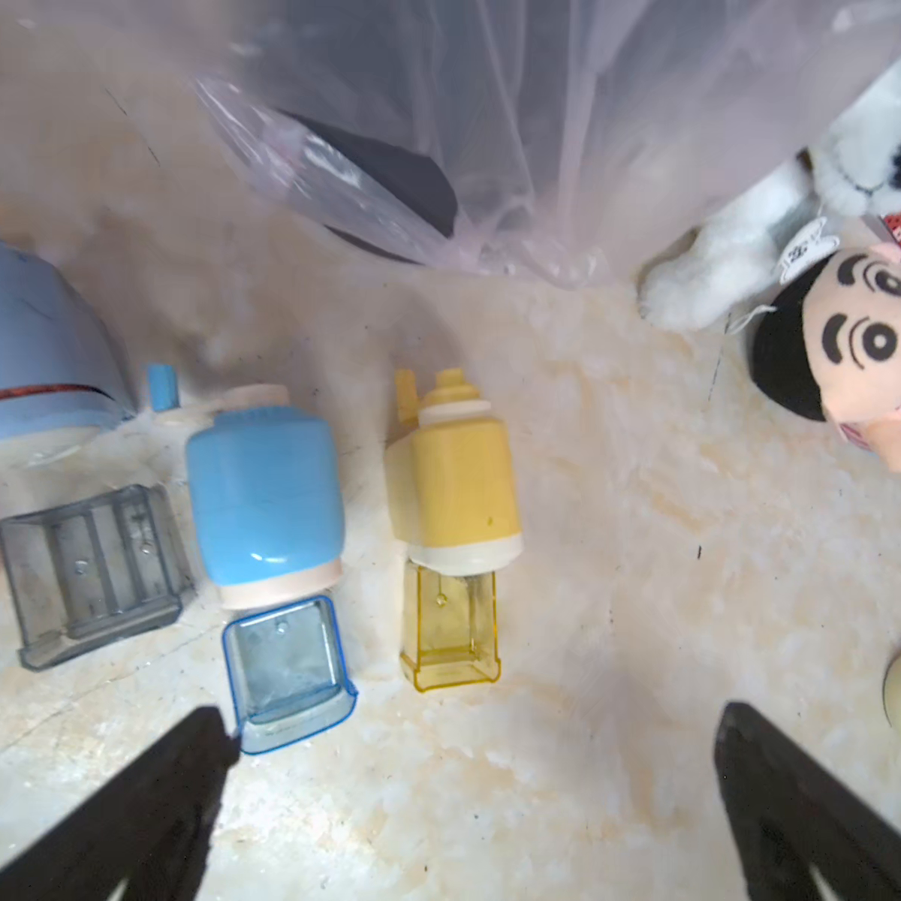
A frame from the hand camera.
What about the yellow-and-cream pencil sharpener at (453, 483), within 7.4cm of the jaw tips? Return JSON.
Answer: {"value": false}
